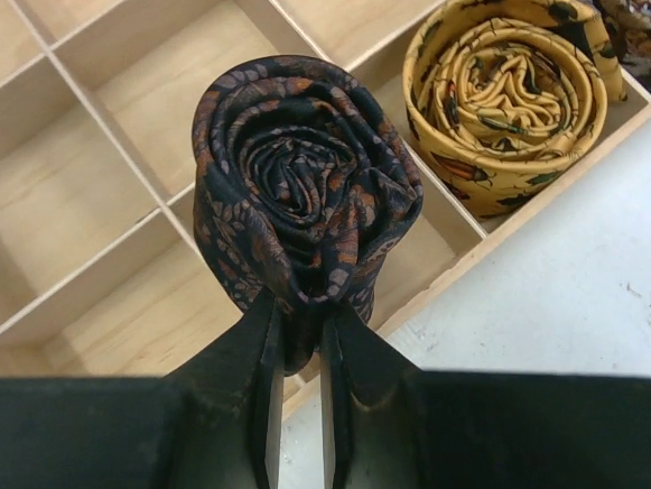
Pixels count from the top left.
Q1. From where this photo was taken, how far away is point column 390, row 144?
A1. 13.5 centimeters, roughly.

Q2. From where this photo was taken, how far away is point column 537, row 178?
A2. 22.2 centimeters, roughly.

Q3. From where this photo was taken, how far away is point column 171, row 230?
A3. 25.6 centimeters, roughly.

